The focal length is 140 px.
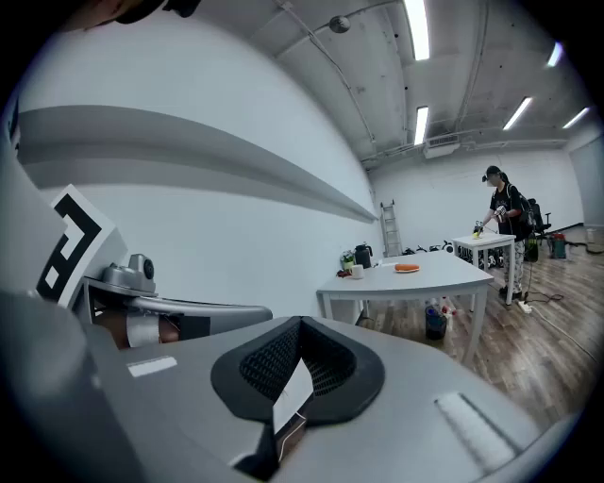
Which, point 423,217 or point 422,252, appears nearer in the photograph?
point 422,252

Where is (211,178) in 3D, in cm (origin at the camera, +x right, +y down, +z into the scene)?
(-34.4, -24.5, 46.2)

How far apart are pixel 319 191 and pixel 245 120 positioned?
29.69 inches

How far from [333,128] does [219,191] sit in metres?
2.003

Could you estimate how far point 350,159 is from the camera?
207.4 cm

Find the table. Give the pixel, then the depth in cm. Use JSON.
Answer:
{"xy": [415, 280], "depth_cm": 65.3}

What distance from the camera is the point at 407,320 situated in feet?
4.099

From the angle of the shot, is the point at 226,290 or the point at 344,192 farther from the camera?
the point at 344,192

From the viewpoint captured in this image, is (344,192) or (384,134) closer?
(344,192)

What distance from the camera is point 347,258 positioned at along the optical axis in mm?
1286

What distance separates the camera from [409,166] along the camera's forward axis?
3296 mm

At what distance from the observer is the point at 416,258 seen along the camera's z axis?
3.540 feet

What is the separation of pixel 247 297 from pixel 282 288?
20.5 cm

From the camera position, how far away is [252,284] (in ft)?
1.822

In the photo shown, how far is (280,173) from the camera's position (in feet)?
2.381

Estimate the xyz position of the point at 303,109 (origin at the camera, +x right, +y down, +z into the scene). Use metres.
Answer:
(0.008, -1.156, 0.971)

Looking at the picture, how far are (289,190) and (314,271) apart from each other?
0.556 metres

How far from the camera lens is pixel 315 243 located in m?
1.012
